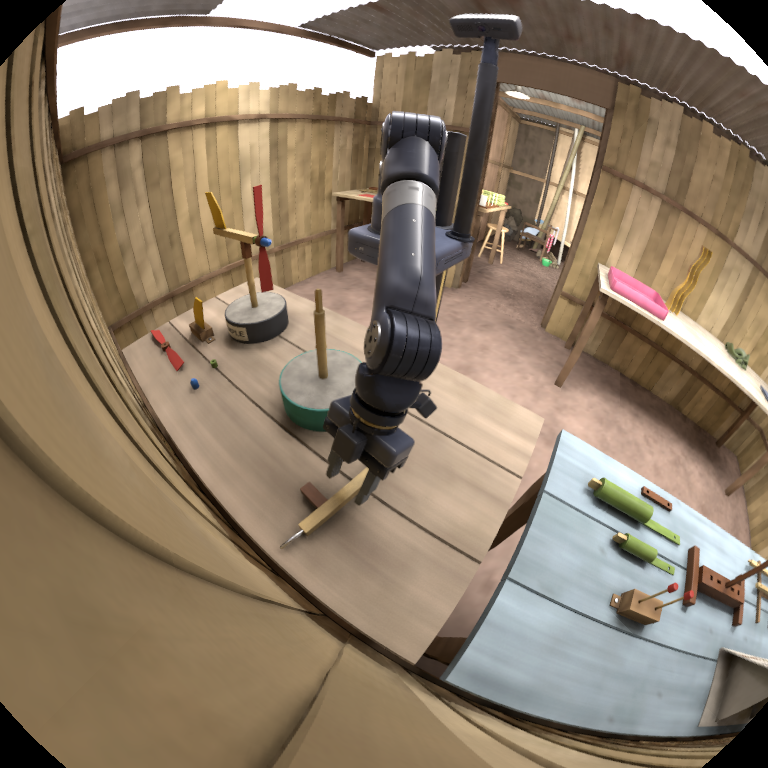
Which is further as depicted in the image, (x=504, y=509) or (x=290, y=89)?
(x=290, y=89)

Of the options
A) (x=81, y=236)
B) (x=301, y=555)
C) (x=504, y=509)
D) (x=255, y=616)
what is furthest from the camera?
(x=81, y=236)

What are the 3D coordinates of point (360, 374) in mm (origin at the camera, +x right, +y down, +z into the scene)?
(-25, -10, 321)

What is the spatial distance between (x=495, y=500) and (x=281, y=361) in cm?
53.5

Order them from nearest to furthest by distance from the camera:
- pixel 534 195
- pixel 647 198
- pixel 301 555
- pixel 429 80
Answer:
1. pixel 301 555
2. pixel 647 198
3. pixel 429 80
4. pixel 534 195

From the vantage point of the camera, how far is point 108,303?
1.23 metres

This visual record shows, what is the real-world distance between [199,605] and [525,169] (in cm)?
577.3

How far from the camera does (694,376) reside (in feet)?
5.17

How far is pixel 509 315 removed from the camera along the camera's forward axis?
98.16 inches

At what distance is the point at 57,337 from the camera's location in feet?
0.35

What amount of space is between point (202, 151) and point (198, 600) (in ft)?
7.18

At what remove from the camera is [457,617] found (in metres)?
0.87

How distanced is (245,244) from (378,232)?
14.17 inches

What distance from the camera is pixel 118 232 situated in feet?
3.57

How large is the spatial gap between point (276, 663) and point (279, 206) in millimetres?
2542

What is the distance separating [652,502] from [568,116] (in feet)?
14.89

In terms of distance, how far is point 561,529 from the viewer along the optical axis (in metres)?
0.42

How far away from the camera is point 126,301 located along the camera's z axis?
134.0cm

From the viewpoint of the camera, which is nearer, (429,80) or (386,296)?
(386,296)

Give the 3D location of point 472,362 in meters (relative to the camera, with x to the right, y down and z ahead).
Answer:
(0.593, -0.144, 1.949)

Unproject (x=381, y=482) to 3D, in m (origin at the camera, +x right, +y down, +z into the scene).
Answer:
(-0.004, 0.162, 0.475)

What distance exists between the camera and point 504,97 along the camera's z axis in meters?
2.41
